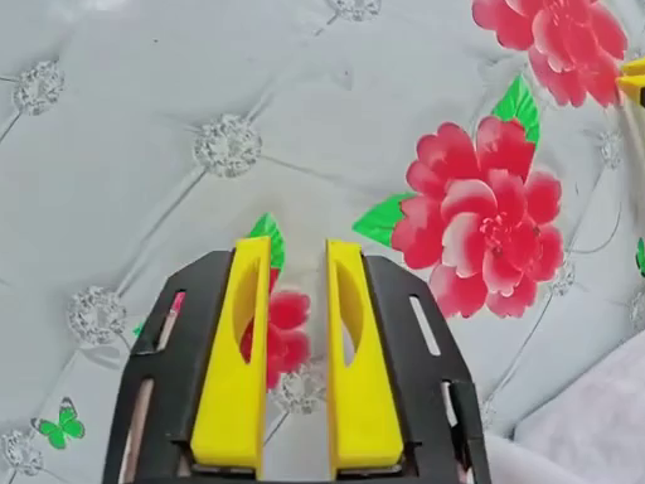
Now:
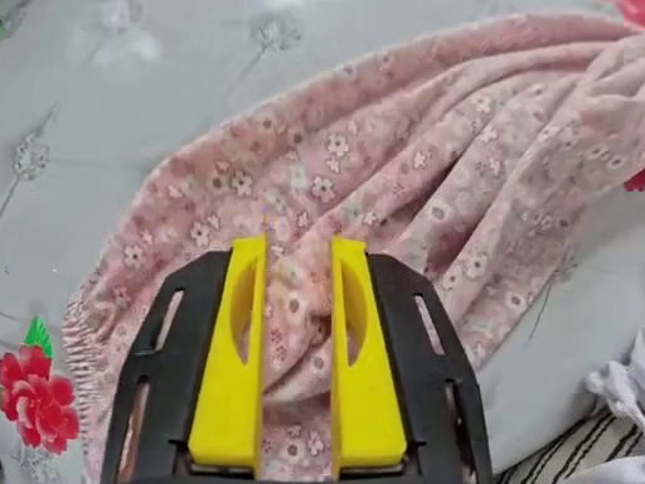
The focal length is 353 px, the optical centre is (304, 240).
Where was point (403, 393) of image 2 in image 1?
on the gripper
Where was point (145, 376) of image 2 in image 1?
on the gripper
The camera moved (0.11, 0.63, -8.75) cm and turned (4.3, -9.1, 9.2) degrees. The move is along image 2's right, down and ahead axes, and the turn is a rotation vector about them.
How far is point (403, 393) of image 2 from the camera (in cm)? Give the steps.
Match in image 1: it moves with the camera, so can't triangulate
Depth ~ 7.1 cm
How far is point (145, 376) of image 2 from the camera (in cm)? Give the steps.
Match in image 1: it moves with the camera, so can't triangulate
Depth ~ 7.3 cm
